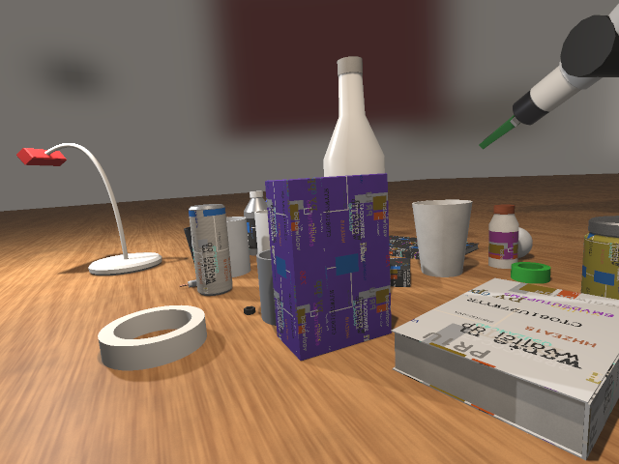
(1) Depth comparison between the bottle seen at x=503, y=237 and point x=472, y=225: which is farther? Reply in plain English.
Solution: Between point x=472, y=225 and the bottle seen at x=503, y=237, the one that lies farther from the camera is point x=472, y=225.
(2) Depth comparison between point x=320, y=449 and the cup seen at x=442, y=235: which is farther? Reply in plain English.
Solution: Between the cup seen at x=442, y=235 and point x=320, y=449, the one that lies farther from the camera is the cup seen at x=442, y=235.
(3) Depth comparison between point x=243, y=271 and point x=314, y=296: which is farther? Reply in plain English.
Solution: Between point x=314, y=296 and point x=243, y=271, the one that lies farther from the camera is point x=243, y=271.
(4) Depth comparison between point x=345, y=159 and point x=362, y=204: which is farther? Reply in plain English.
Solution: Between point x=362, y=204 and point x=345, y=159, the one that lies farther from the camera is point x=345, y=159.
